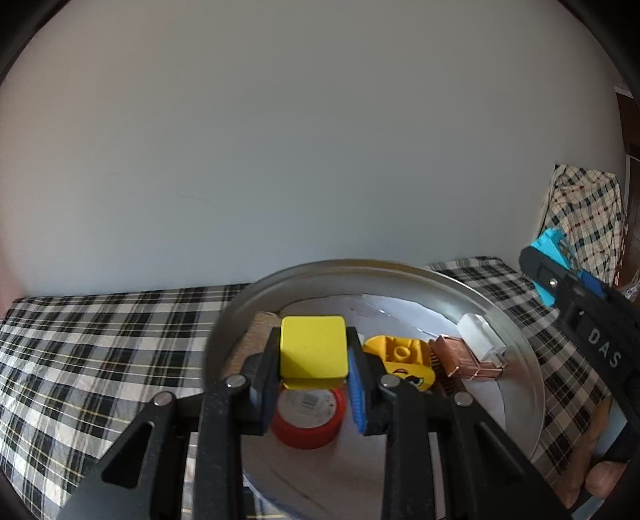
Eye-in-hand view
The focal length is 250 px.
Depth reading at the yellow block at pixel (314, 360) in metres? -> 0.096
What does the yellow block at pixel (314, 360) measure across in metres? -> 0.028
